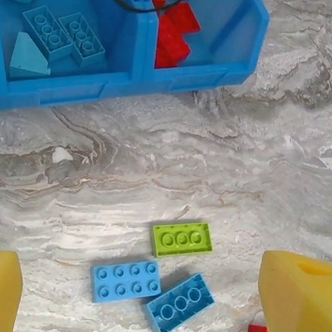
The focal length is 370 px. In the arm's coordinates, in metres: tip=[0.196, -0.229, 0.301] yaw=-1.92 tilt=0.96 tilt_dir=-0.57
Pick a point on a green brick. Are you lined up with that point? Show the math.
Green brick: pixel (182, 239)
Where the gripper would land, going straight down: (49, 309)
Error right in the picture ≈ 0.131 m
Error up in the picture ≈ 0.069 m
Picture right, in the arm's axes = (cos(yaw), sin(yaw)) = (cos(-1.92), sin(-1.92)) = (-0.342, -0.940)
Picture up, in the arm's axes = (-sin(yaw), cos(yaw)) = (0.940, -0.342)
Move = error right · picture right + error up · picture up = 0.131 · (-0.342, -0.940) + 0.069 · (0.940, -0.342) = (0.020, -0.147) m
Target = tip + move = (0.196, -0.229) + (0.020, -0.147) = (0.216, -0.376) m
Length of the move = √(0.020² + (-0.147)²) = 0.148 m
Lined up (within 0.02 m)? 0.148 ≥ 0.02, so no
